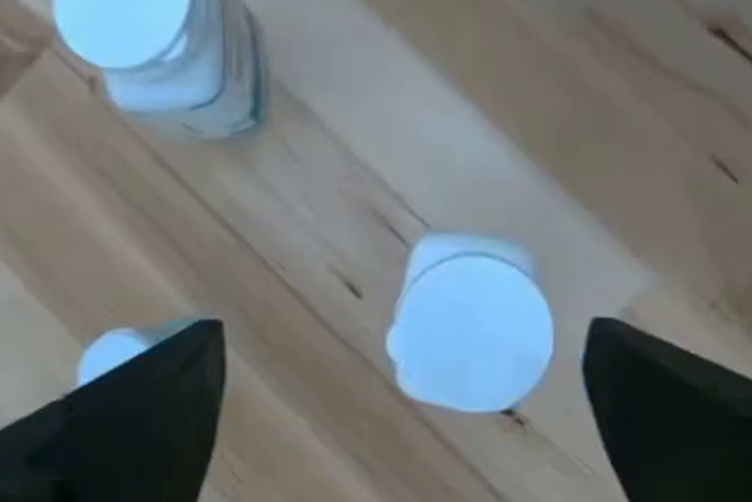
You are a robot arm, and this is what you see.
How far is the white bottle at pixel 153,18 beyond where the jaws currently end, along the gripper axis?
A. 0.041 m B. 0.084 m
B. 0.084 m

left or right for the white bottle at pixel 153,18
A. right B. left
B. left

